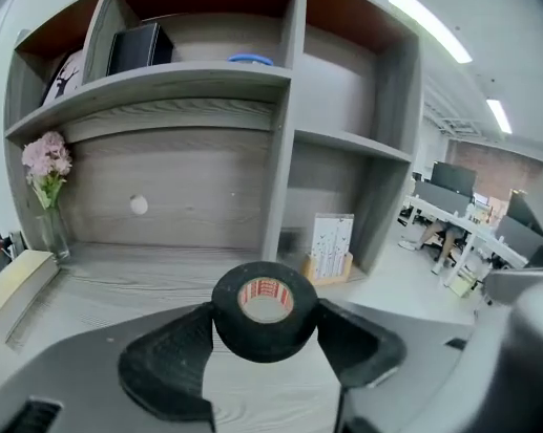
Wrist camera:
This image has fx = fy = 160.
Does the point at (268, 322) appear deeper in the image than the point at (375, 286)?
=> nope
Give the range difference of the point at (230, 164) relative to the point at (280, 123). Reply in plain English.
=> The point at (230, 164) is 10.7 cm farther back.
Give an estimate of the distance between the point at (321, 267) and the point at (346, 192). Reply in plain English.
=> I get 21.0 cm.
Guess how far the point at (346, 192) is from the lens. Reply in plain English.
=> Roughly 39.4 cm from the viewpoint.
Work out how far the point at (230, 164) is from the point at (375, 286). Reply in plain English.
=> Close to 41.9 cm.
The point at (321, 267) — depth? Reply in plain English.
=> It's 30.7 cm away.
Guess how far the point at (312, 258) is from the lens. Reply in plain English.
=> Depth: 29.1 cm.
